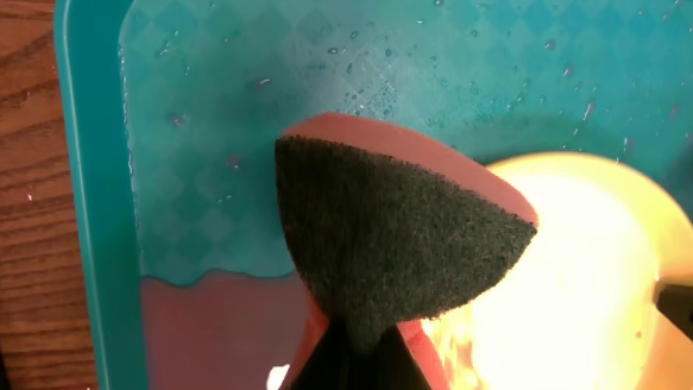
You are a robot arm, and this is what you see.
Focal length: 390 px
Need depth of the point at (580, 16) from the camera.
Roughly 6.7 inches.

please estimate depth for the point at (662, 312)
Roughly 7.5 inches.

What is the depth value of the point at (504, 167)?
Roughly 6.9 inches.

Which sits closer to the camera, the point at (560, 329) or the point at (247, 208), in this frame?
The point at (247, 208).

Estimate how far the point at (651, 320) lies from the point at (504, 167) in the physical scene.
Roughly 4.9 inches.

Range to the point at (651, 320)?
Roughly 7.8 inches.

